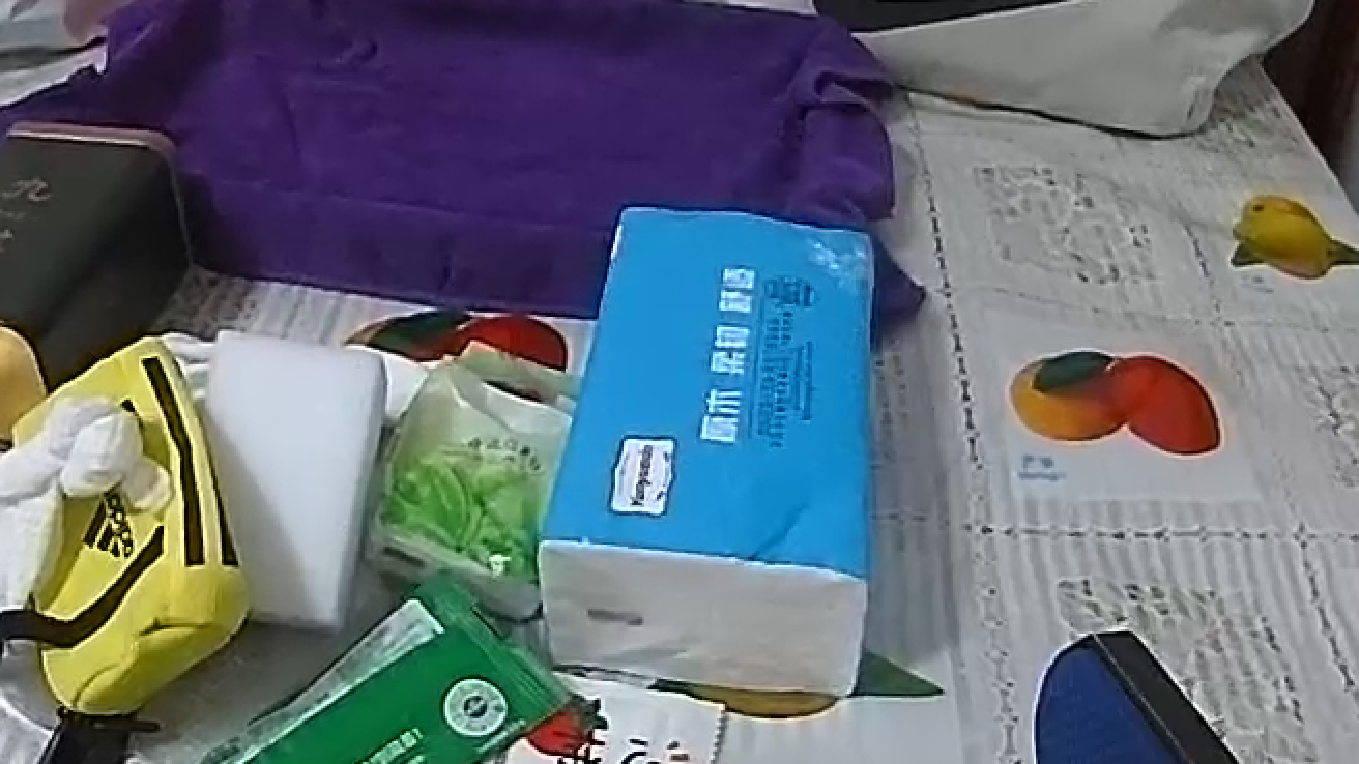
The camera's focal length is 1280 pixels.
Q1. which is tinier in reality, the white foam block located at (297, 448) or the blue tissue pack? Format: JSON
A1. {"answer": "white foam block"}

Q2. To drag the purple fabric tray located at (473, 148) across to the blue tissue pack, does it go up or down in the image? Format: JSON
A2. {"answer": "down"}

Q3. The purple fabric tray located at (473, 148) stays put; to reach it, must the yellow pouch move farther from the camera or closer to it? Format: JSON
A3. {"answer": "farther"}

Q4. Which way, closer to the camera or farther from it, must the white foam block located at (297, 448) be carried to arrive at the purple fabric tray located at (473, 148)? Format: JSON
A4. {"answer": "farther"}

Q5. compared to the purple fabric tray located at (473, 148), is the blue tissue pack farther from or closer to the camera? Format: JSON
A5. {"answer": "closer"}

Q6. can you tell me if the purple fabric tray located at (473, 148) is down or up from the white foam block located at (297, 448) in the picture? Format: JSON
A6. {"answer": "up"}

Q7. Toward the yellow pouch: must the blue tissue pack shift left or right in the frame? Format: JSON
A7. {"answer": "left"}

